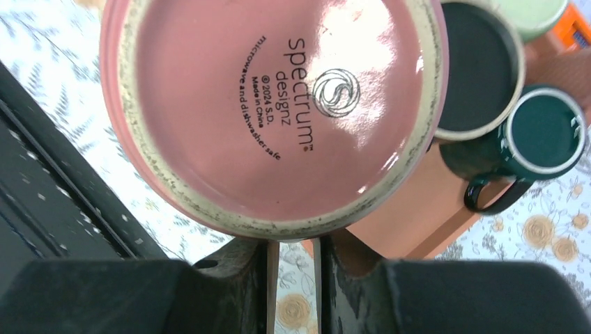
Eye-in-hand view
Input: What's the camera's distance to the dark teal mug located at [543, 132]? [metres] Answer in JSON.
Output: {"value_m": 0.246}
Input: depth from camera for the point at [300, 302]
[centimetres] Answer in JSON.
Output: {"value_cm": 33.2}
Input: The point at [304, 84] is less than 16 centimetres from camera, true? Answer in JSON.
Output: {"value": true}
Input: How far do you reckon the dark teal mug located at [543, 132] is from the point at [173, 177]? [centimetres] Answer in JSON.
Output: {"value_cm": 29.2}
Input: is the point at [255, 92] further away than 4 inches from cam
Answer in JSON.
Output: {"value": false}
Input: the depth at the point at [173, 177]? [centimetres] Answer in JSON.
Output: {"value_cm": 7.0}
